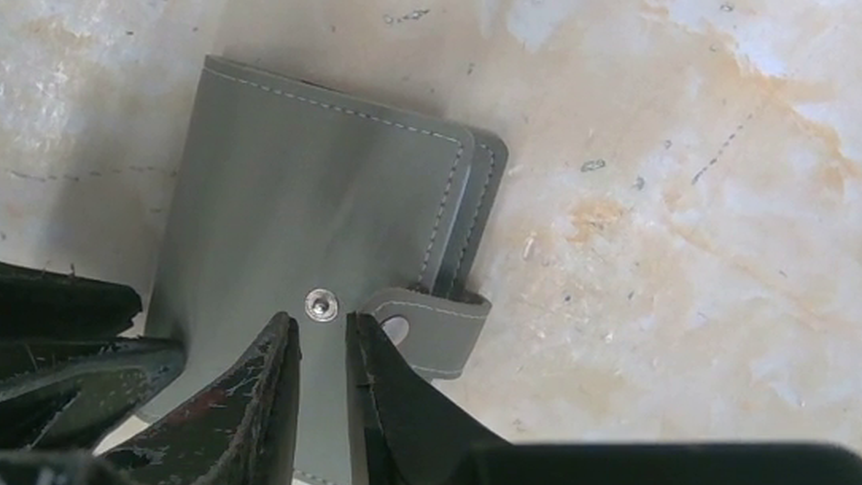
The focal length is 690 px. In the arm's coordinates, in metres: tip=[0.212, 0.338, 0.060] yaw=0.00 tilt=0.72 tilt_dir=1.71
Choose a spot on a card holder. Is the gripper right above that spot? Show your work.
Card holder: at (334, 194)
Where the gripper would land: (336, 297)
Offset right in the image ≈ -0.001 m
Offset up in the image ≈ 0.026 m
Image right, in the arm's axes = (cos(yaw), sin(yaw)) = (cos(0.00), sin(0.00)) = (1.000, 0.000)
Image up, in the arm's axes = (-sin(yaw), cos(yaw)) = (0.000, 1.000)
Move = offset right × image right + offset up × image up = -0.001 × (1.000, 0.000) + 0.026 × (0.000, 1.000) = (-0.001, 0.026) m
New position = tip + move = (0.212, 0.338) + (-0.001, 0.026) = (0.211, 0.364) m
Distance to move = √((-0.001)² + 0.026²) = 0.026 m
Lined up (within 0.02 m)? 0.026 ≥ 0.02, so no
